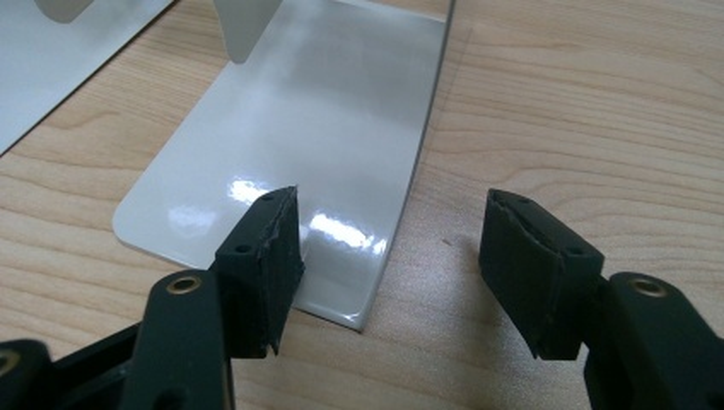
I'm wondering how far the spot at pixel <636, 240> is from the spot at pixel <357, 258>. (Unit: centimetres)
8.5 cm
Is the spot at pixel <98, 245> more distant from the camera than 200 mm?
No
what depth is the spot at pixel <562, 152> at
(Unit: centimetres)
12.8 cm
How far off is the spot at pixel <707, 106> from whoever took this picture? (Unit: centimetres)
13.8 cm
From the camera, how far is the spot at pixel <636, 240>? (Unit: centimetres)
11.2 cm
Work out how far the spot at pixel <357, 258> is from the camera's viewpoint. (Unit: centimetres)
10.8 cm
